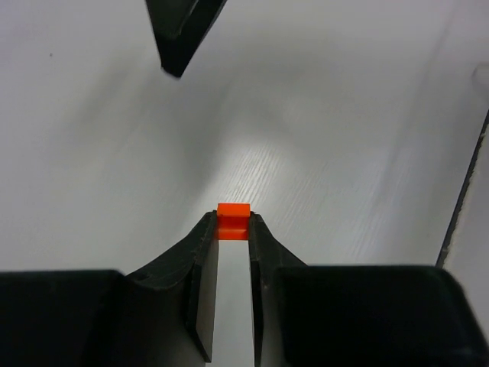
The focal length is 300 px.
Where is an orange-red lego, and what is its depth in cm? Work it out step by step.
Location: (233, 215)
Edges: (233, 203), (233, 239)
Size in the image = 239 − 203 = 36 px
True size ≈ 1.8 cm
Distance from the camera = focal length × true size / size in the image = 300 × 1.8 / 36 = 15.0 cm
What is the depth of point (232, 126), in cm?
36.8
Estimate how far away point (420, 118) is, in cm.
38.6
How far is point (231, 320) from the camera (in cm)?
31.4
